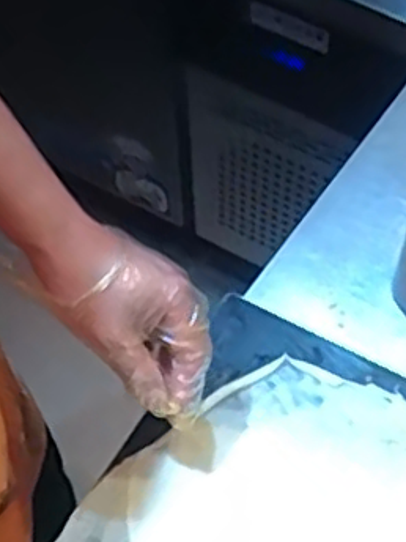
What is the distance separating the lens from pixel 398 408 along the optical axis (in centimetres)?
69.8

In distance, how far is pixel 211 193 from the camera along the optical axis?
4.811 feet

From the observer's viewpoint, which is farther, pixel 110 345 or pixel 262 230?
pixel 262 230

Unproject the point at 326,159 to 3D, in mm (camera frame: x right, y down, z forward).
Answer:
(171, -153, 1230)

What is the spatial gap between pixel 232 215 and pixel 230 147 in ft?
0.481

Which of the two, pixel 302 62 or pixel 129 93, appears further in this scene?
pixel 129 93

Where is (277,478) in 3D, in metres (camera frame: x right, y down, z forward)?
(0.058, 0.161, 0.675)

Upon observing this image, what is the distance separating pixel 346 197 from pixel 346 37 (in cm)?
30.3

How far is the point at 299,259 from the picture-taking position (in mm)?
809

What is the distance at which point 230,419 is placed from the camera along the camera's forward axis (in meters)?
0.702

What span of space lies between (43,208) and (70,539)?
0.256 metres

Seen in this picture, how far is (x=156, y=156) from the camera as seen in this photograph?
149.5 cm

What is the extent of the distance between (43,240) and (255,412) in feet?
0.812

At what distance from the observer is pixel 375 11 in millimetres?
1009

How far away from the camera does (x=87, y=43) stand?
1.451 m

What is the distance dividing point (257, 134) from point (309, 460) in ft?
2.330

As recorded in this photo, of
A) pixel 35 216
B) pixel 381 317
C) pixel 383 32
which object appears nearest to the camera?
pixel 35 216

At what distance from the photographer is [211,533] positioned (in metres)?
0.652

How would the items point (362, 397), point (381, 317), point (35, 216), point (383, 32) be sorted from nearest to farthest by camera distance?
point (35, 216)
point (362, 397)
point (381, 317)
point (383, 32)

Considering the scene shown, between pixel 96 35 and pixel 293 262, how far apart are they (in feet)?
2.475

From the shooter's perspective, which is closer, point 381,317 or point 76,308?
point 76,308

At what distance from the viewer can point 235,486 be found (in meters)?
0.671

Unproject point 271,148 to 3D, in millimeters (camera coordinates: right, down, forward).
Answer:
(101, -176, 1304)
